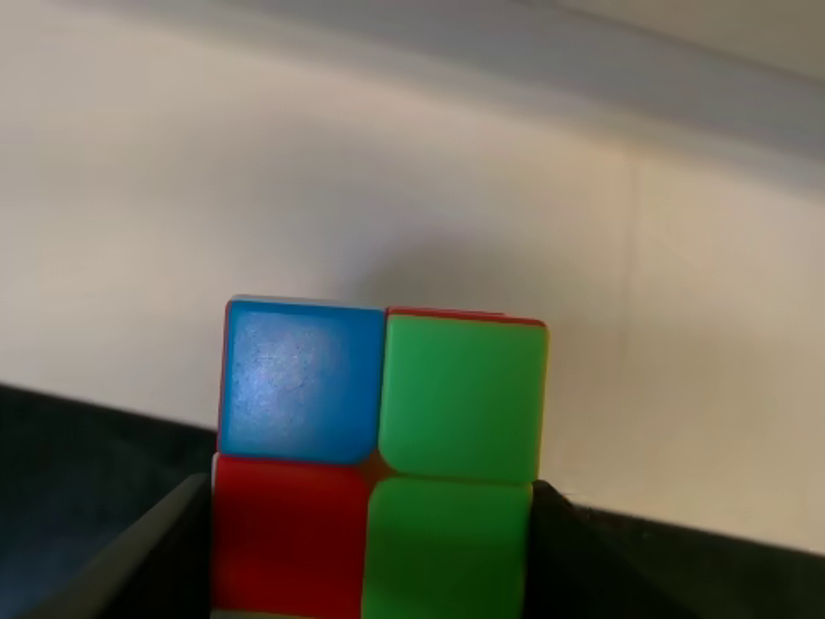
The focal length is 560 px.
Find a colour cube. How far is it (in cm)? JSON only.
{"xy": [382, 401], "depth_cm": 8.5}
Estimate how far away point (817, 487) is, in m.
0.21
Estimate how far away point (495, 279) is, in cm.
21.5
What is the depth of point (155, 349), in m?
0.18
